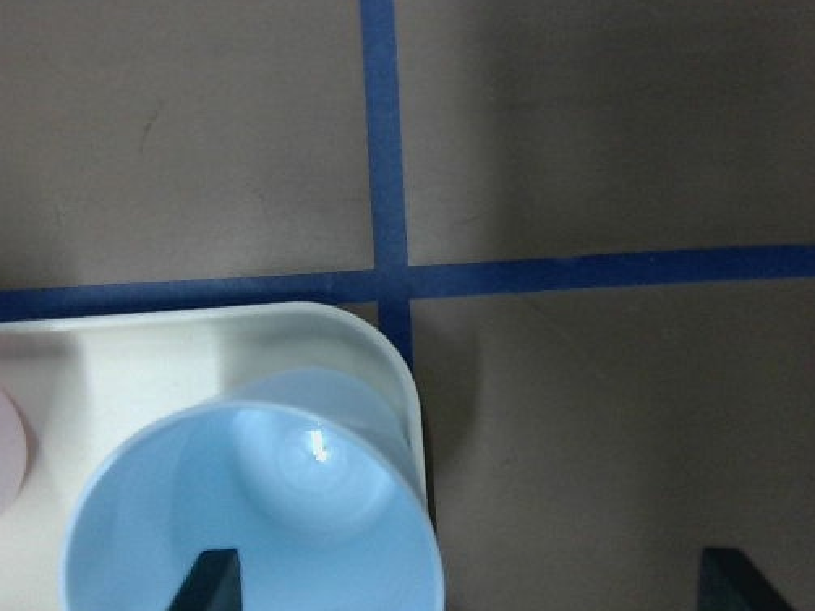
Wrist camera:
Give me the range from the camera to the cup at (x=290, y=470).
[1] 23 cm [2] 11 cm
[1]
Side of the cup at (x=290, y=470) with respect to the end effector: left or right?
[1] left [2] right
[1]
